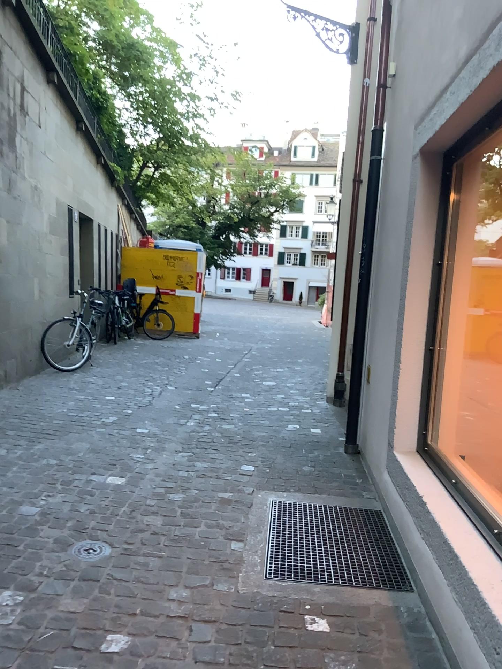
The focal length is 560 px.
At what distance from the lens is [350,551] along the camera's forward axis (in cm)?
272

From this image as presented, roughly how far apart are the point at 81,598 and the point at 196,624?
474 mm

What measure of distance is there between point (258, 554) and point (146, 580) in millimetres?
561

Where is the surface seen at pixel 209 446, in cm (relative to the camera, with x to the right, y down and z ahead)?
(-32, 93, 435)

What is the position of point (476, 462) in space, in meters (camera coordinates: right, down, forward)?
(1.18, 0.71, 2.91)

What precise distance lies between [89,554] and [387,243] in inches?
106

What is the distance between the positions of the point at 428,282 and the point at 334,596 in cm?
173

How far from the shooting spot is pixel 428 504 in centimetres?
237

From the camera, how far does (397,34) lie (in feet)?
13.2

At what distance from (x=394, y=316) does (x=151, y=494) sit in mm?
1844

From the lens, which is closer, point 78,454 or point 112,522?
point 112,522

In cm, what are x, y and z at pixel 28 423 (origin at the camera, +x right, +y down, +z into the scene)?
(-176, 77, 445)

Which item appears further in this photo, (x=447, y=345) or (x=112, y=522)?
(x=447, y=345)

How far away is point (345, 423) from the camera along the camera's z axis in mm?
4805

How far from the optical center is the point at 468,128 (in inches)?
103

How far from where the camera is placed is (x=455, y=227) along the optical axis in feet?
10.1

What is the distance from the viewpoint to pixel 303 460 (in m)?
4.16

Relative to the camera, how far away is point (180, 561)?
251 centimetres

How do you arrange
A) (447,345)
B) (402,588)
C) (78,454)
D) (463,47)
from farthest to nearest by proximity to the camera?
(78,454) → (447,345) → (402,588) → (463,47)

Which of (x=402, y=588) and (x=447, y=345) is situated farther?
(x=447, y=345)

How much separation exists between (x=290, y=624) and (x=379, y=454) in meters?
1.67

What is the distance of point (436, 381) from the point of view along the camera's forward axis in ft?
10.4

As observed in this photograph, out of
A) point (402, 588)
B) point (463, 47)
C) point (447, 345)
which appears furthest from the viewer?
point (447, 345)
